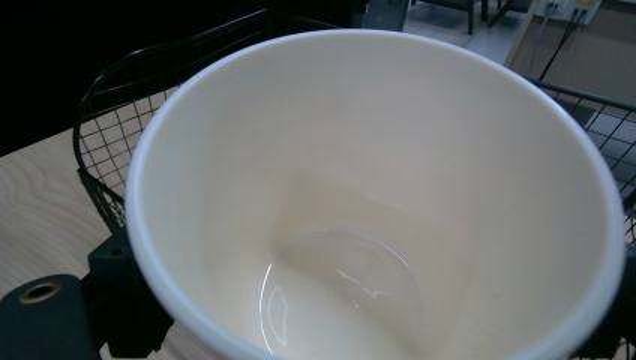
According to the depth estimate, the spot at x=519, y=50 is 1.25 meters from the camera.
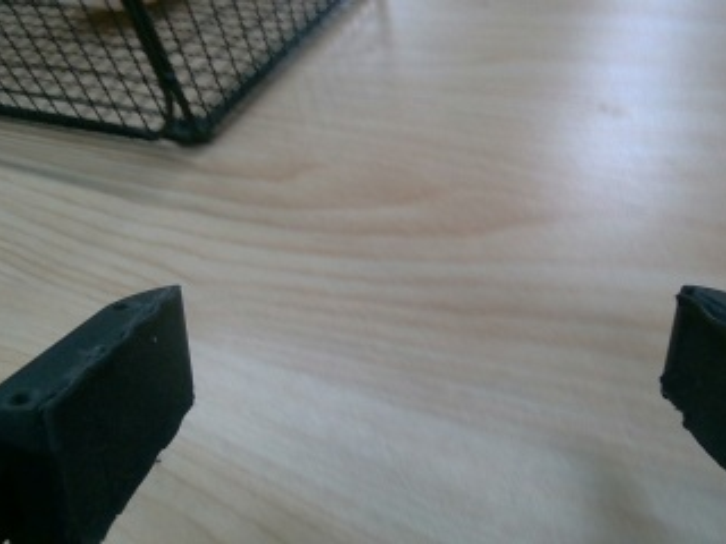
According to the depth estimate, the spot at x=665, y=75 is 0.20 meters from the camera.
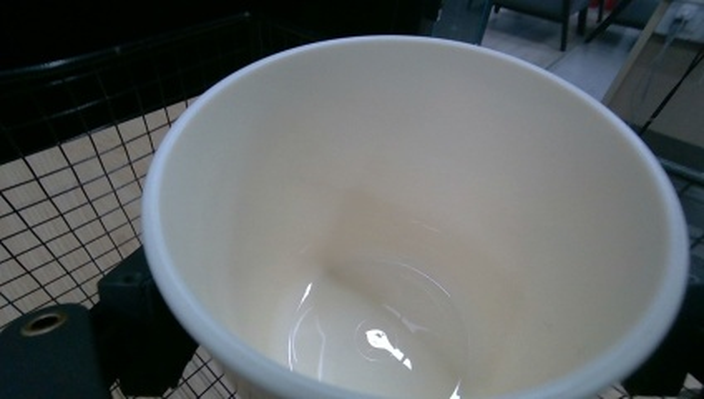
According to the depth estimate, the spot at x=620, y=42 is 2.65 meters from the camera.
